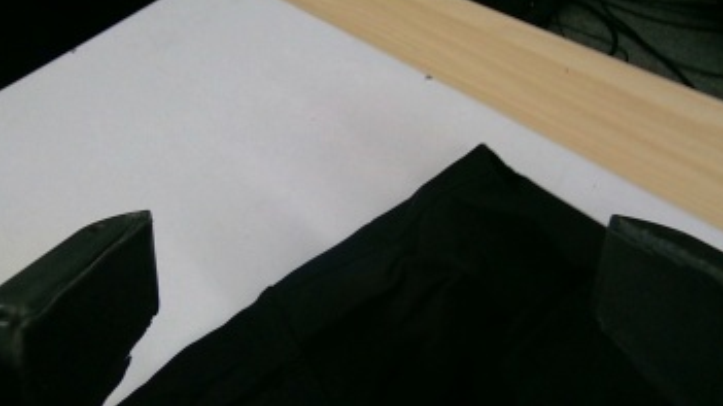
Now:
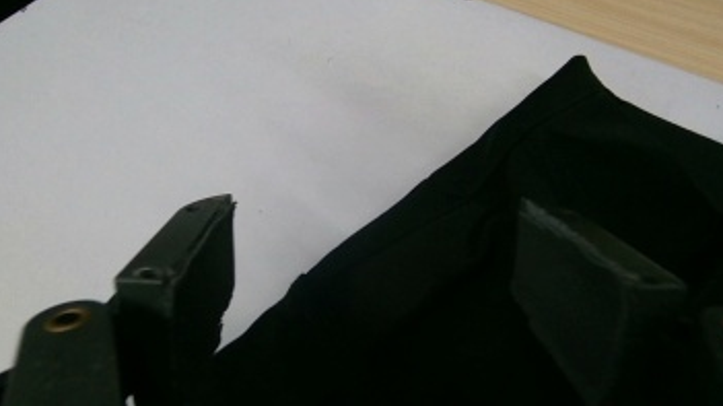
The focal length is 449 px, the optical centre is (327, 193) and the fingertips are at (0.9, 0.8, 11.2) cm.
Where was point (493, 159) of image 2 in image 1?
[412, 215]
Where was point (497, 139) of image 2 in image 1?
[418, 200]
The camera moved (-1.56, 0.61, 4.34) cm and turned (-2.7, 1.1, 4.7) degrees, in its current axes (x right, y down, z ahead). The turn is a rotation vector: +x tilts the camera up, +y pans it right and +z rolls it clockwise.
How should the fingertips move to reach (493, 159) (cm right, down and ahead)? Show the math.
Same point in image 1: (412, 215)
Lens distortion: small
Without the rotation = (412, 215) rotated by (2.7, -1.1, -4.7) degrees = (404, 187)
Parallax in x = 404 - 493 = -89 px
Pixels from centre = 404 - 327 = 77 px
Depth = (focal length · move right - pixels from centre · move ahead) / parallax = (449 · (-1.56) - 77 · 4.34) / (-89) = (-700.44 - 334.18) / (-89) = -1034.62 / (-89) = 11.6 cm
Right of the camera = (x - centre x) · depth / focal length = (493 - 327) · 11.6 / 449 = 4.3 cm
Down from the camera = (y - centre y) · depth / focal length = (159 - 193) · 11.6 / 449 = -0.9 cm
From the fingertips = (right, down, depth) - fingertips = (4.3, -0.9, 11.6) - (0.9, 0.8, 11.2) = (3.4, -1.7, 0.4) cm
Is that point where the fingertips would close? maybe
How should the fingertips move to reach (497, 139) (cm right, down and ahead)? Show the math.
Same point in image 1: (418, 200)
Lens distortion: small
Without the rotation = (418, 200) rotated by (2.7, -1.1, -4.7) degrees = (409, 172)
Parallax in x = 409 - 497 = -88 px
Pixels from centre = 409 - 327 = 82 px
Depth = (focal length · move right - pixels from centre · move ahead) / parallax = (449 · (-1.56) - 82 · 4.34) / (-88) = (-700.44 - 355.88) / (-88) = -1056.32 / (-88) = 12.0 cm
Right of the camera = (x - centre x) · depth / focal length = (497 - 327) · 12.0 / 449 = 4.5 cm
Down from the camera = (y - centre y) · depth / focal length = (139 - 193) · 12.0 / 449 = -1.4 cm
From the fingertips = (right, down, depth) - fingertips = (4.5, -1.4, 12.0) - (0.9, 0.8, 11.2) = (3.6, -2.2, 0.8) cm
Is that point where the fingertips would close? no
